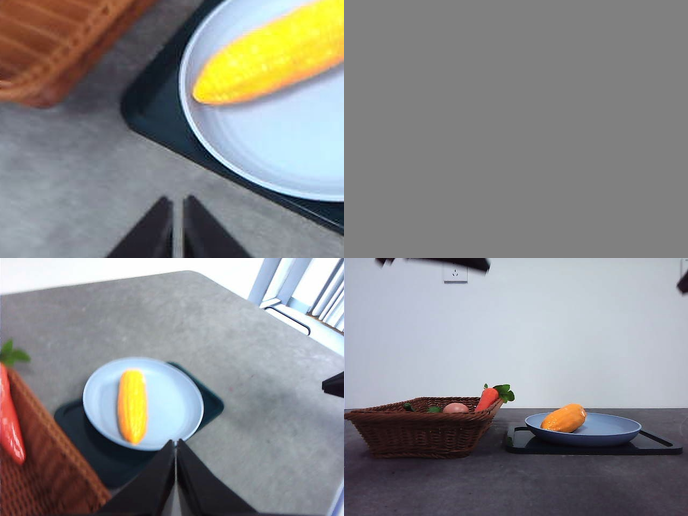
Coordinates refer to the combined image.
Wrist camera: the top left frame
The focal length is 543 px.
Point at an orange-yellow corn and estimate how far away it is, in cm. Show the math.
Pixel: (290, 47)
Edge pixels: (273, 21), (303, 80)
Span in the image = √((303 − 273)² + (80 − 21)²) = 66 px
Actual span ≈ 4.4 cm
Depth = focal length × actual span ÷ span in the image = 543 × 4.4 ÷ 66 = 36.2 cm
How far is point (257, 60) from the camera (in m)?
0.35
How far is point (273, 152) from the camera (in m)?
0.35
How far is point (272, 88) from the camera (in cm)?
36.1
